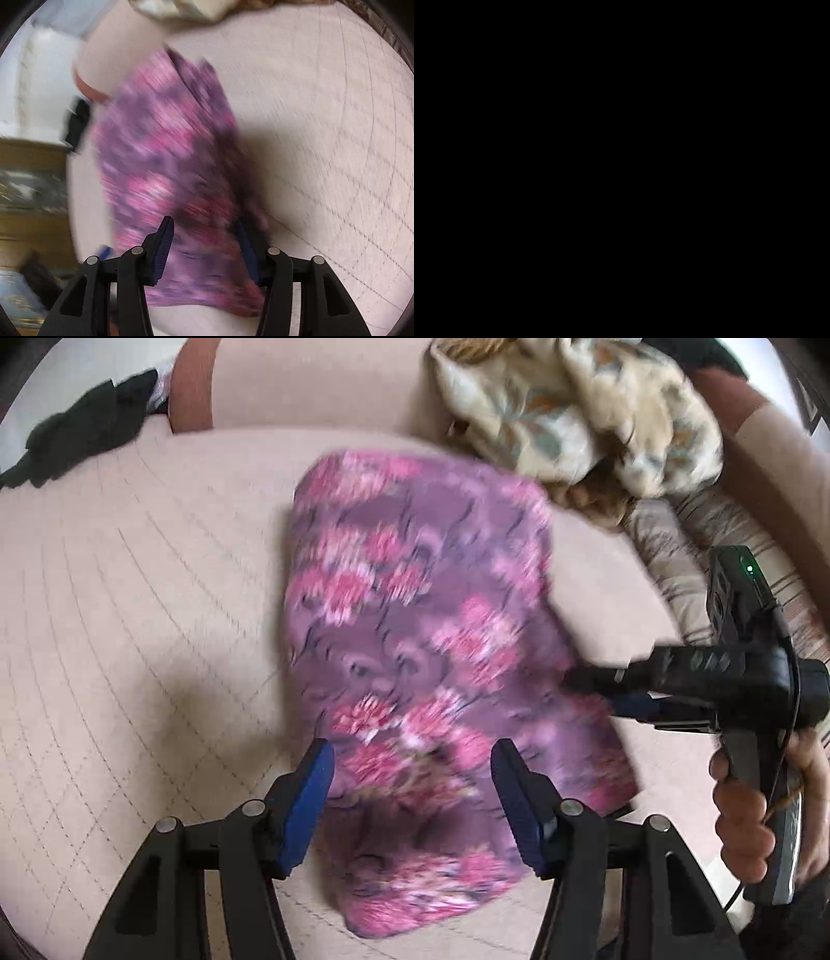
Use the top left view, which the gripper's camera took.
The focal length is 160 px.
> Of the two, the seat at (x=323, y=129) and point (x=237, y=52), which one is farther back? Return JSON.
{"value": "point (x=237, y=52)"}
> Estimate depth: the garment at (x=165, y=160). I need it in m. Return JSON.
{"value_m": 0.125}
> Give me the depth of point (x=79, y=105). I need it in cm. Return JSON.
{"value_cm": 39.1}
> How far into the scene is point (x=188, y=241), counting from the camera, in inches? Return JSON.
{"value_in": 4.5}
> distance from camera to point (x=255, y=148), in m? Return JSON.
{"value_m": 0.136}
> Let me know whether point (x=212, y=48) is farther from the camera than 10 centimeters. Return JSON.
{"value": true}
